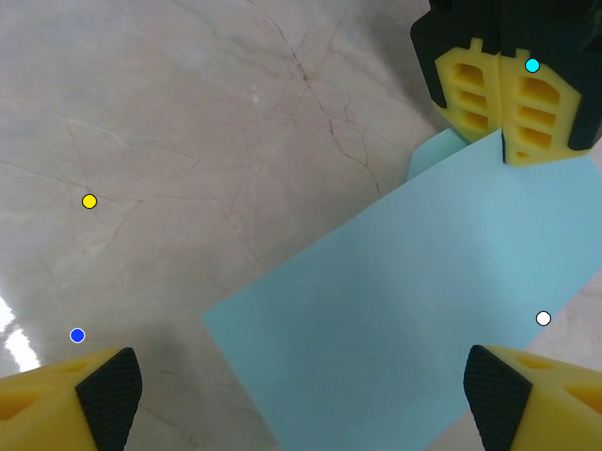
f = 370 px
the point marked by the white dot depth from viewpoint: 15.4 cm
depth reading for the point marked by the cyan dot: 9.1 cm
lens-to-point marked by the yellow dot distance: 11.3 cm
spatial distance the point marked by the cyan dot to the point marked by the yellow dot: 12.8 cm
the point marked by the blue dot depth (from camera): 10.7 cm
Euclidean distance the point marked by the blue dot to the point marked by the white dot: 17.4 cm
